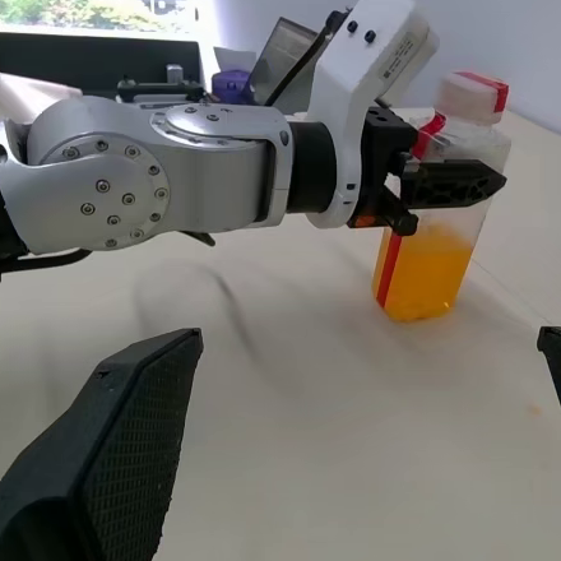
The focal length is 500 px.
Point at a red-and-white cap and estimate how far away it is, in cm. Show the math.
Location: (473, 98)
Opposite edges: (438, 89), (505, 105)
Size in pixels = sqrt((505 - 438)^2 + (105 - 89)^2) = 69 px
Real size: about 3.9 cm
Distance from the camera = focal length * real size / size in pixels = 500 * 3.9 / 69 = 28.3 cm
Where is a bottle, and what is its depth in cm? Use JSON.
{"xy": [420, 272], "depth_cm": 33.3}
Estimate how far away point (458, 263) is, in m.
0.342
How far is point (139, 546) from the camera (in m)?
0.070
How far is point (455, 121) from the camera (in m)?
0.275
